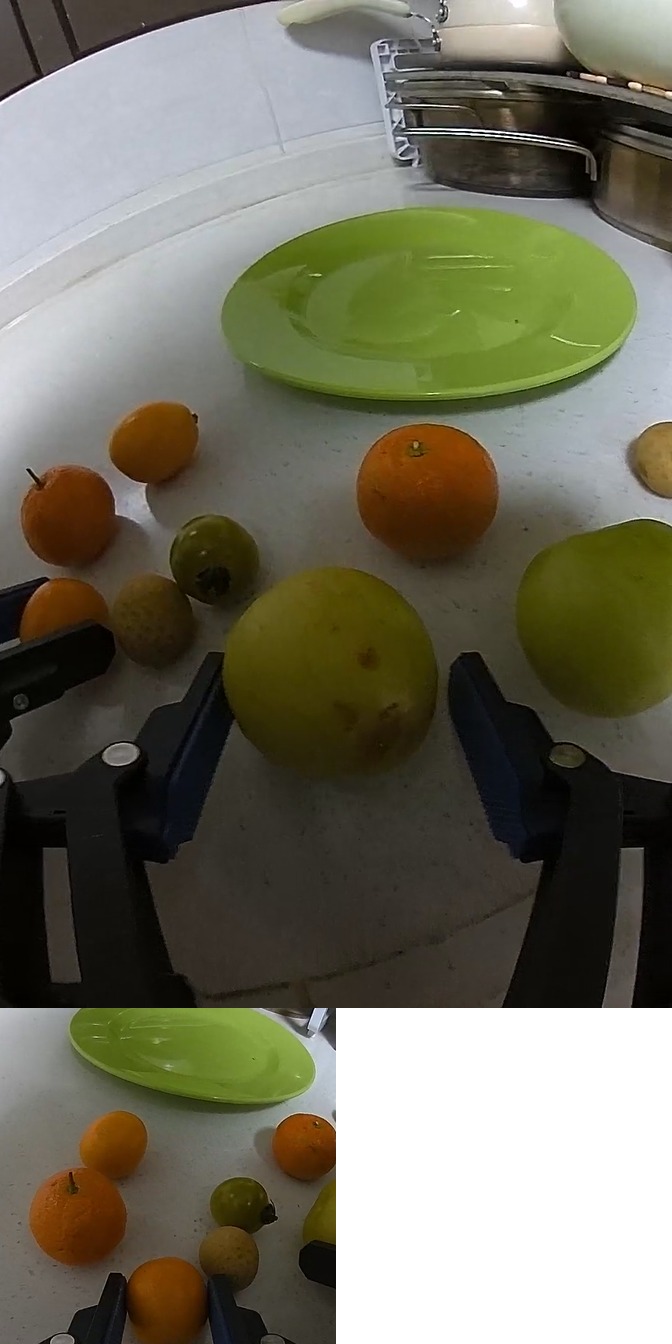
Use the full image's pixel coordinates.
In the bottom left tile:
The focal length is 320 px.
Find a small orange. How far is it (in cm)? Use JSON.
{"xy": [167, 1301], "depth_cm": 10.2}
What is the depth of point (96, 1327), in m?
0.082
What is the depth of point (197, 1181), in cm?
17.5
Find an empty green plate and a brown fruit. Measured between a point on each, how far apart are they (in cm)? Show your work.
Empty green plate: pixel (191, 1047), depth ≈ 25.8 cm
Brown fruit: pixel (228, 1258), depth ≈ 12.7 cm
Gap in the image plane ≈ 15.9 cm
Depth gap = 25.8 − 12.7 = 13.1 cm
Distance = √(gap in the image plane² + depth gap²) = √(15.9² + 13.1²) = 20.6 cm
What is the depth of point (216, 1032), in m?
0.285
